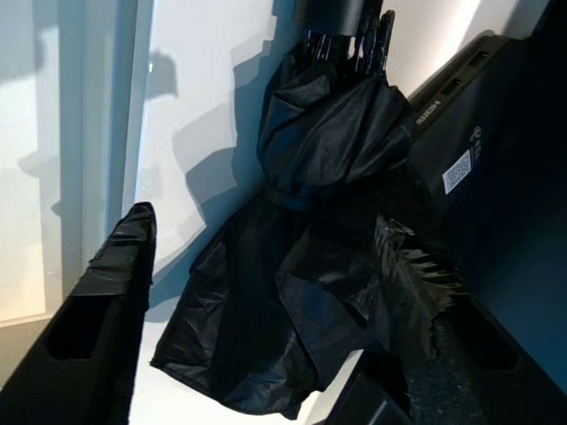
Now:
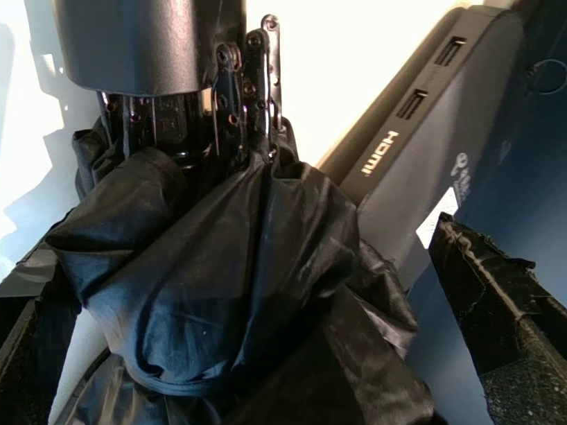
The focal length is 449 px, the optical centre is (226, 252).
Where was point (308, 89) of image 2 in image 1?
[390, 66]
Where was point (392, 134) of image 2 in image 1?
[437, 102]
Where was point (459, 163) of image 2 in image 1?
[475, 134]
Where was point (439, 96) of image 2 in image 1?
[467, 84]
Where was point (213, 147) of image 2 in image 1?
[355, 68]
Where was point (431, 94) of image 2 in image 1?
[462, 82]
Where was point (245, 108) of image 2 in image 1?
[377, 49]
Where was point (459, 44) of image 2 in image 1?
[483, 56]
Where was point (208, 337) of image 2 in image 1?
[336, 164]
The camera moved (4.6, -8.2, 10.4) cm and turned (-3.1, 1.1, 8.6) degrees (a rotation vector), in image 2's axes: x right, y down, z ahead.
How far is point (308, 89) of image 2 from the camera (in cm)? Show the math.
In image 1: (390, 66)
Lens distortion: small
Without the rotation = (390, 66) rotated by (3.1, -1.1, -8.6) degrees = (352, 16)
Disparity in y = 16 - 89 = -73 px
Pixels from centre = 16 - 252 = -236 px
Depth = (focal length * move down - pixels from centre * move ahead) / disparity = (449 * (-8.2) - (-236) * 10.4) / (-73) = (-3681.8 - (-2454.4)) / (-73) = -1227.4 / (-73) = 16.8 cm
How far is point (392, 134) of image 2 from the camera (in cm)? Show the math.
In image 1: (437, 102)
Lens distortion: small
Without the rotation = (437, 102) rotated by (3.1, -1.1, -8.6) degrees = (404, 46)
Disparity in y = 46 - 134 = -88 px
Pixels from centre = 46 - 252 = -206 px
Depth = (focal length * move down - pixels from centre * move ahead) / disparity = (449 * (-8.2) - (-206) * 10.4) / (-88) = (-3681.8 - (-2142.4)) / (-88) = -1539.4 / (-88) = 17.5 cm
